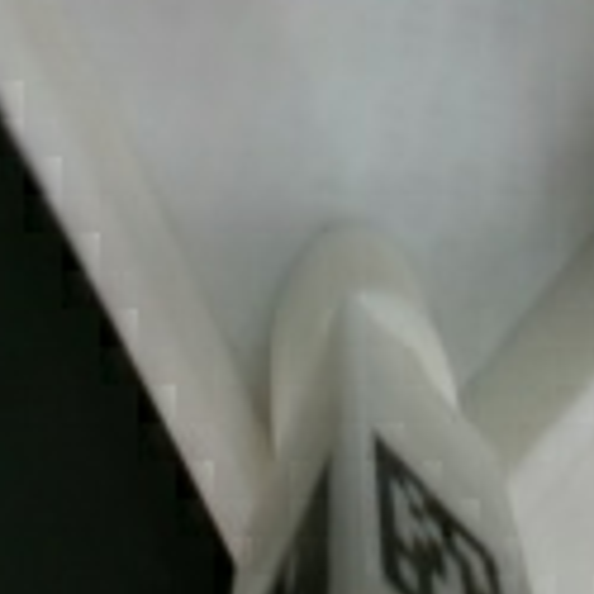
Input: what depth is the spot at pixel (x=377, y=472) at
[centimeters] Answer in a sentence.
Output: It's about 9.1 cm away.
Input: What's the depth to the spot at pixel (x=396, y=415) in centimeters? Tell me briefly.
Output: Estimated at 10.3 cm.
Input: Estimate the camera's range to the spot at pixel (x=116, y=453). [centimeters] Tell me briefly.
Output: About 15.9 cm.
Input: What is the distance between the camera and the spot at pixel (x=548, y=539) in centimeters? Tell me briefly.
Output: Roughly 13.8 cm from the viewpoint.
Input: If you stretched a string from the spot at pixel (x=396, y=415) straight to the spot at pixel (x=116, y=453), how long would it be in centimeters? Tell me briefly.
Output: Approximately 7.6 cm.
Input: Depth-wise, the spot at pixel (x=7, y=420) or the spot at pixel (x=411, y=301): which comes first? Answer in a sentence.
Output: It's the spot at pixel (x=411, y=301).
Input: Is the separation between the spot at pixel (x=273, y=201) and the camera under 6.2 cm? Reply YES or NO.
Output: NO.
